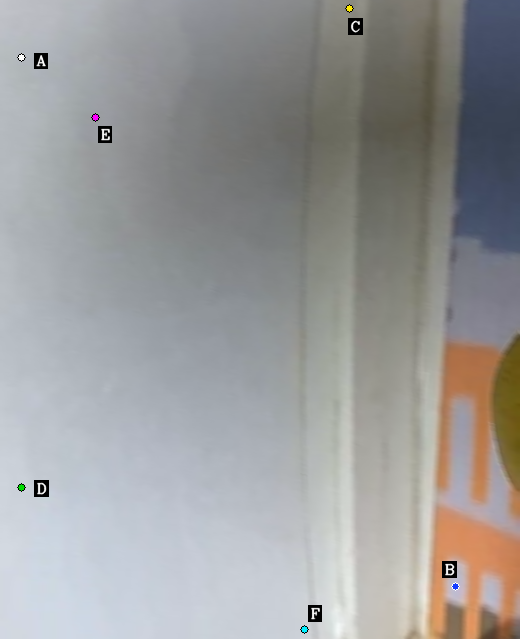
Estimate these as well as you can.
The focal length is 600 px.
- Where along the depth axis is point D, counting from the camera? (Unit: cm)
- Approx. 25.2 centimeters.
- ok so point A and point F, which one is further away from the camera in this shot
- Point F.
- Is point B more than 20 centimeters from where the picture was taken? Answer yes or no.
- Yes.
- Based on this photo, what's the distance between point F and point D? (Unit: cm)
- Approx. 18.1 centimeters.
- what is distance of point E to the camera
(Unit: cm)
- Approx. 25.2 centimeters.
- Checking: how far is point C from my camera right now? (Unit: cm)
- Approx. 28.3 centimeters.
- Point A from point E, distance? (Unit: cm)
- Approx. 4.7 centimeters.
